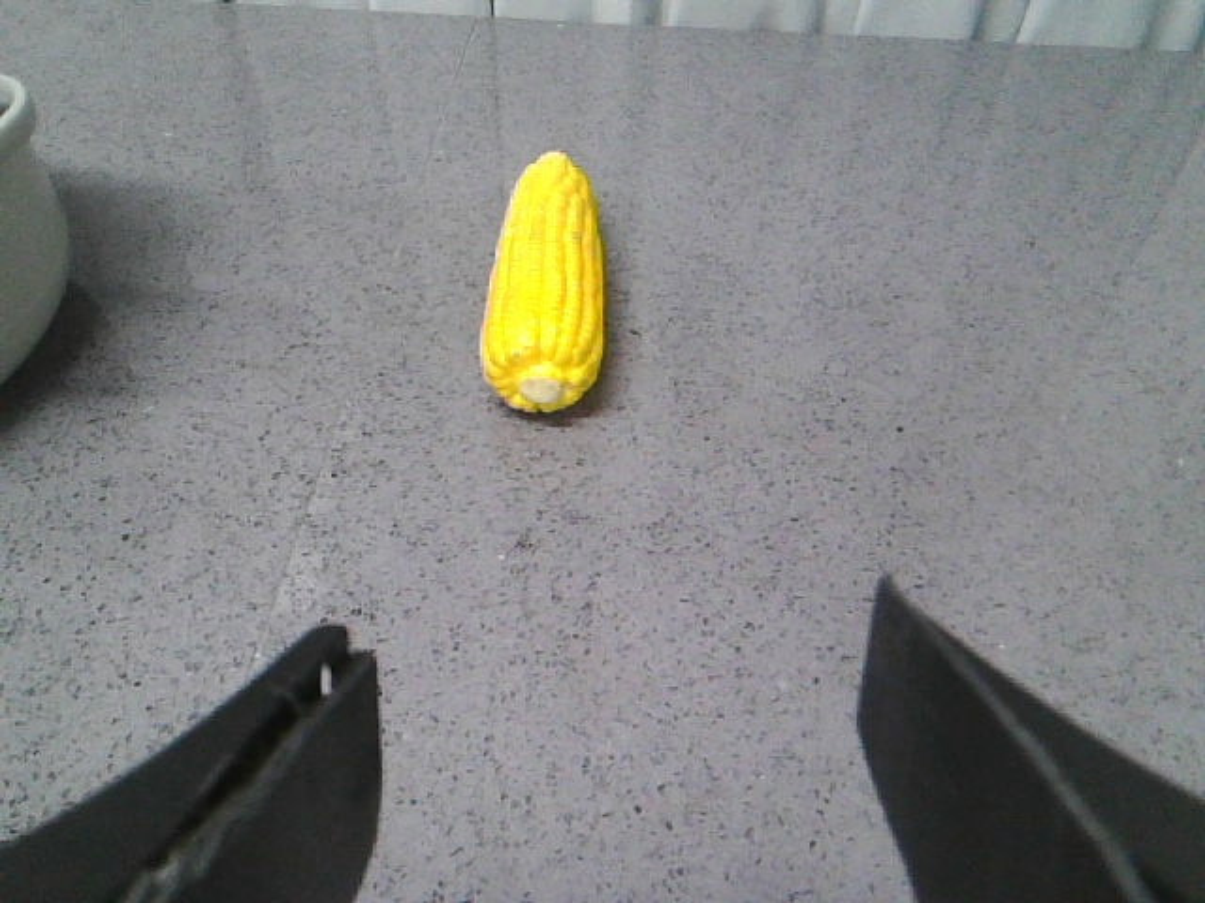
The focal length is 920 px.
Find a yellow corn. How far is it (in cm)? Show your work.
Location: (541, 330)
Edges: (490, 281), (603, 281)
Apparent size = 603 − 490 = 113 px
Actual size ≈ 4.9 cm
Depth = focal length × actual size / apparent size = 920 × 4.9 / 113 = 39.9 cm
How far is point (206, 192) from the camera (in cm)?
51.1
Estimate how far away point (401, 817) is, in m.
0.275
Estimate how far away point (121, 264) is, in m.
0.462
